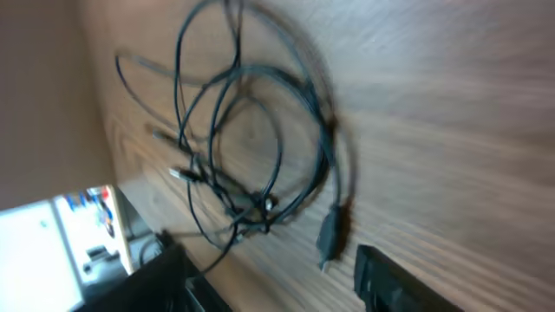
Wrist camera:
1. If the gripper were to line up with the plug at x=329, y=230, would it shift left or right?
Pretty sure it's right.
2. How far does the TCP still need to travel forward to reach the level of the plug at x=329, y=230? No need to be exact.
Around 6cm forward.
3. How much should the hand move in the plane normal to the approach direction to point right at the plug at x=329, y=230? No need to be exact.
You'd move 3cm right and 4cm down.
